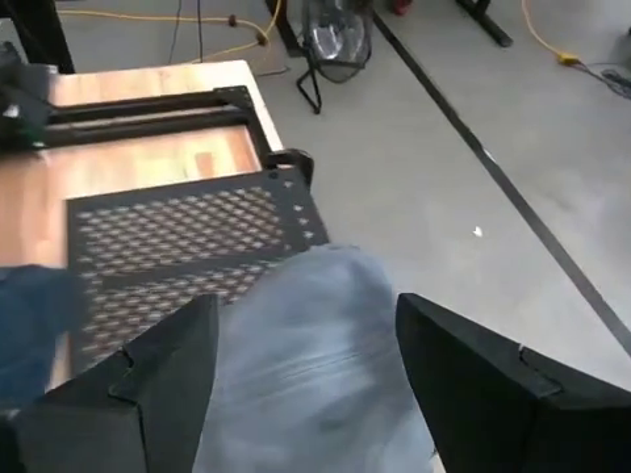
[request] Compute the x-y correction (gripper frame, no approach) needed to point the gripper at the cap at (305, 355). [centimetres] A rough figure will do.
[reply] right 1 cm, then down 10 cm
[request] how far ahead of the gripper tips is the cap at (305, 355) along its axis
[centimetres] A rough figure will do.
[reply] 12 cm
